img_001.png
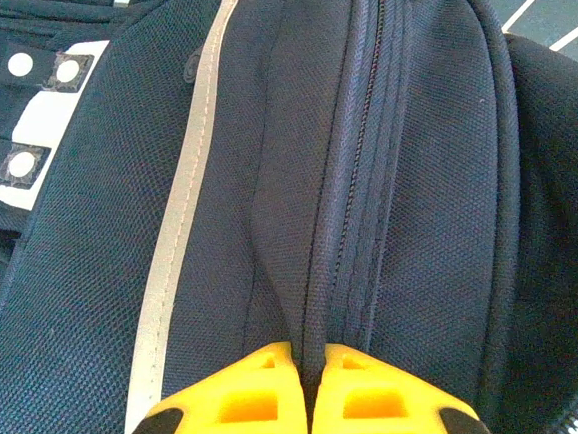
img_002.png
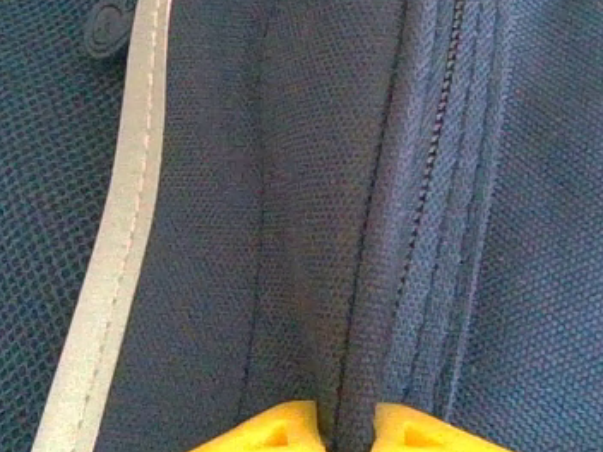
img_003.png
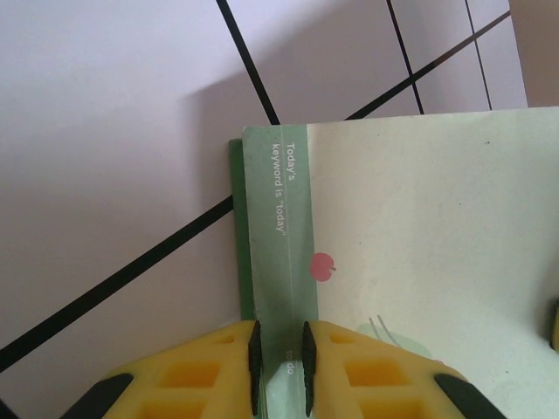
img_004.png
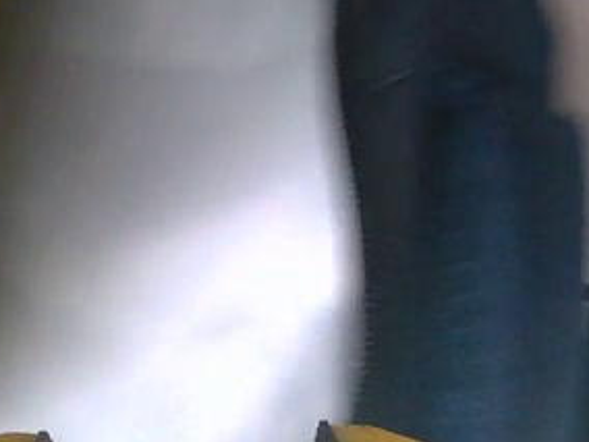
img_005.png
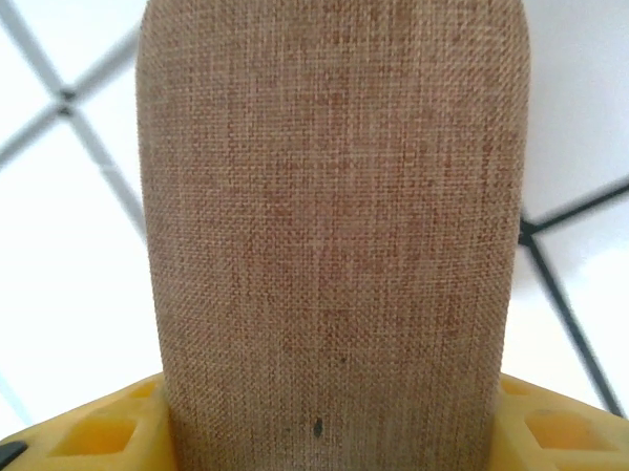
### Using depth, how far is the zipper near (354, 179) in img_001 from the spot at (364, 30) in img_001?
3.6 cm.

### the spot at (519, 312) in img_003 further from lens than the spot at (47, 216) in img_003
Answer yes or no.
Yes.

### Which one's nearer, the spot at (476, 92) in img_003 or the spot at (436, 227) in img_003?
The spot at (436, 227) in img_003.

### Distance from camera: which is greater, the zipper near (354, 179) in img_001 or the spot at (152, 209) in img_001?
The spot at (152, 209) in img_001.

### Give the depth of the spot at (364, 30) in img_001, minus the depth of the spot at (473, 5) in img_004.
-10.3 cm.

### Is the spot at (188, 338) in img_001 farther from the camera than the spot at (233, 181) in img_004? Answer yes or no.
No.

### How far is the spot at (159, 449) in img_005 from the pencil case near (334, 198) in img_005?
5.1 cm.

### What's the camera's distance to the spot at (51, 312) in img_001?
13.0 cm.

